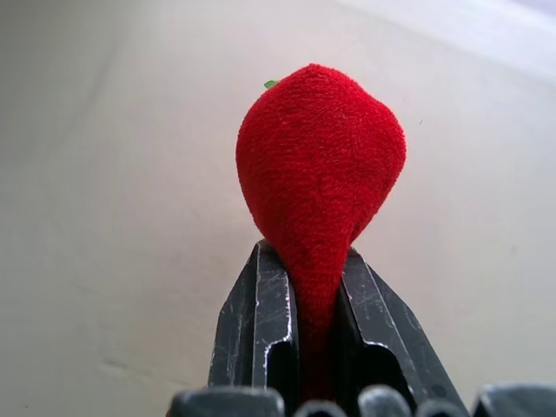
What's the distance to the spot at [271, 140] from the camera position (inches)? around 3.1 inches
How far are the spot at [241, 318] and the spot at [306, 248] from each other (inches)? around 0.8 inches
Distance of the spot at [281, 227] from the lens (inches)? around 2.9 inches
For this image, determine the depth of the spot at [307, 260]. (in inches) around 2.7 inches
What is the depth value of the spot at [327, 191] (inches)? around 2.9 inches
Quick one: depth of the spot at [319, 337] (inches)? around 2.6 inches
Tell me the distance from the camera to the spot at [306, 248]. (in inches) around 2.8 inches
